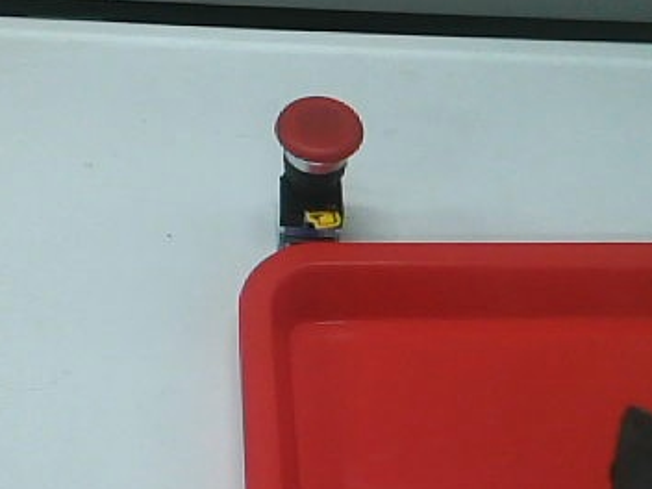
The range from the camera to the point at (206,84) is 51.9 cm.
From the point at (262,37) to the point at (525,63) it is 16.0 cm.
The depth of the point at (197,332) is 41.1 cm.
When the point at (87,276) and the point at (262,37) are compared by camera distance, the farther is the point at (262,37).
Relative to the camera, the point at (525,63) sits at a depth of 56.4 cm.
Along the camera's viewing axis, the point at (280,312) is 39.9 cm out.
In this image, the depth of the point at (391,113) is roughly 52.2 cm.
